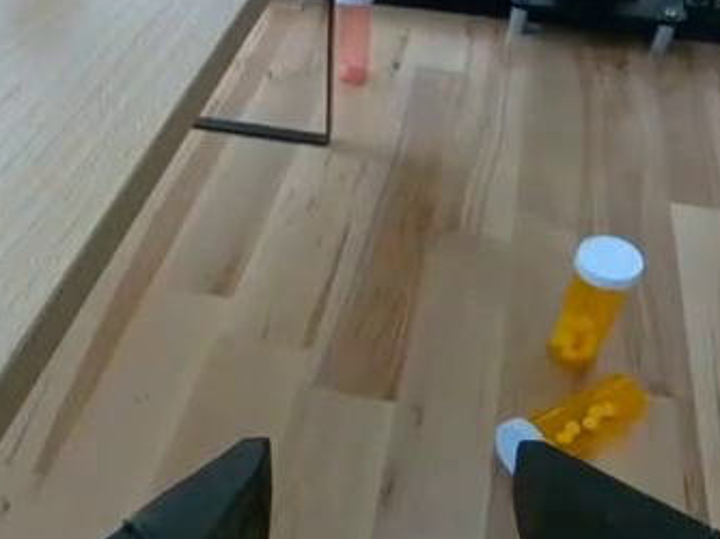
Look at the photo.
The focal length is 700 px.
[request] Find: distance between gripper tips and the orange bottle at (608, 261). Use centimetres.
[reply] 21.2 cm
